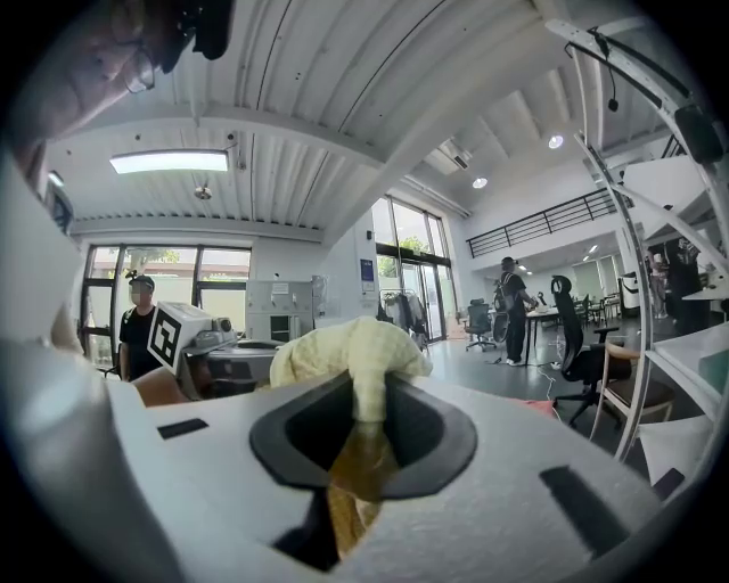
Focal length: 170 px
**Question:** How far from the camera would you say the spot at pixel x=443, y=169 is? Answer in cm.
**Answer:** 462.4 cm

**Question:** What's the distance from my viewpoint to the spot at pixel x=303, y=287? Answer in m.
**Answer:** 2.420 m

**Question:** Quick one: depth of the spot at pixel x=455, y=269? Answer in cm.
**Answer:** 585.4 cm

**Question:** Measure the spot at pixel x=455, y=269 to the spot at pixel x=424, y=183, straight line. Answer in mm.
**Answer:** 3163 mm

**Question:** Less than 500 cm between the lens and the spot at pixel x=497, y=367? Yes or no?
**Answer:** yes

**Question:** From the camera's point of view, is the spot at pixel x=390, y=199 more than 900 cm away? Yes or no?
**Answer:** no

